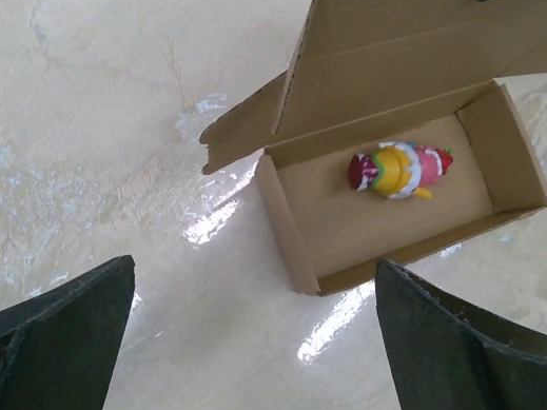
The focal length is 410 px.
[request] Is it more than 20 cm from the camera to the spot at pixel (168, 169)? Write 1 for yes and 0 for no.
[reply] 1
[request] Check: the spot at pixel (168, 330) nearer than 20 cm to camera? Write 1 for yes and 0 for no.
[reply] 0
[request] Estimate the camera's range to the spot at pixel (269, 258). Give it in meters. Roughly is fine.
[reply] 0.29 m, roughly.
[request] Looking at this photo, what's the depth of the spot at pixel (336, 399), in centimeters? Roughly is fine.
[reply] The spot at pixel (336, 399) sits about 28 cm away.
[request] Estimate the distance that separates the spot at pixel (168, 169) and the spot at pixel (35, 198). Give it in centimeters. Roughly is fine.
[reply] Just about 9 cm.
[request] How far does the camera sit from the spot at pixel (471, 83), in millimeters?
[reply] Depth: 264 mm.
